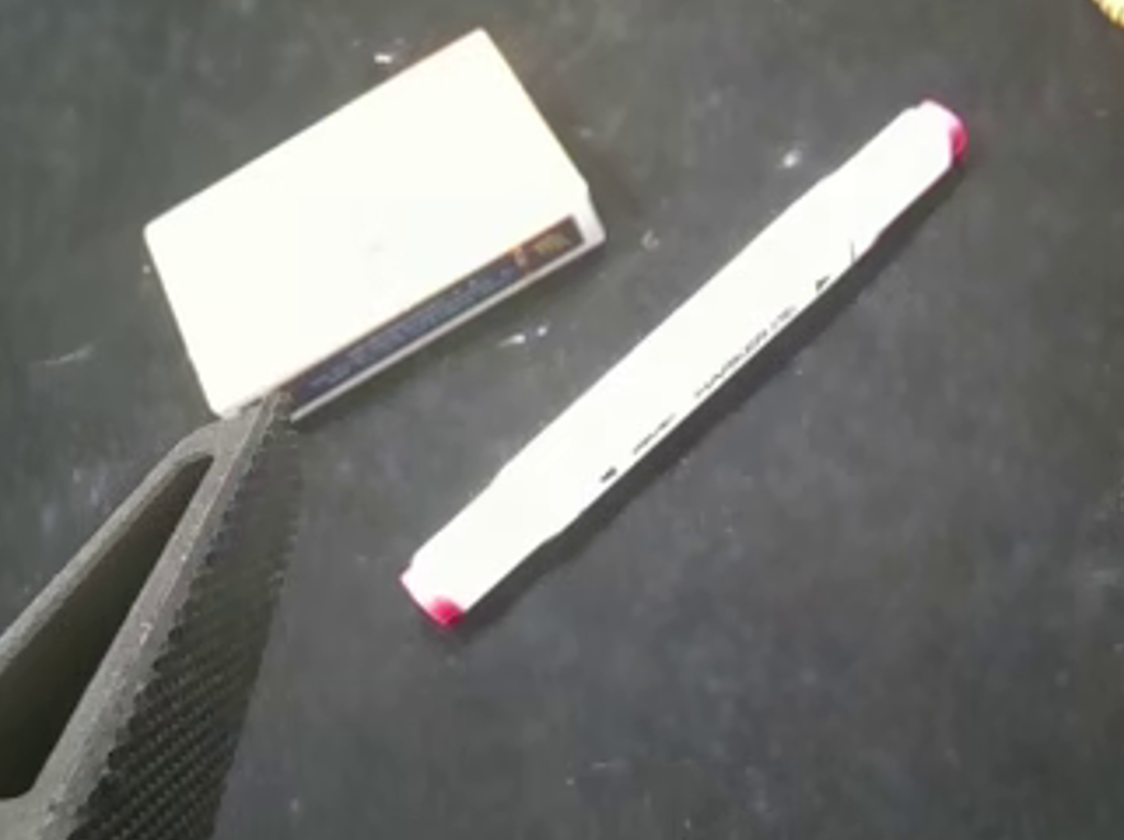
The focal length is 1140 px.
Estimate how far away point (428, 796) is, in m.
0.221
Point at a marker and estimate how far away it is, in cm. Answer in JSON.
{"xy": [824, 232], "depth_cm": 23.5}
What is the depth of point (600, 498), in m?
0.236
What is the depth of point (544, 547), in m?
0.235
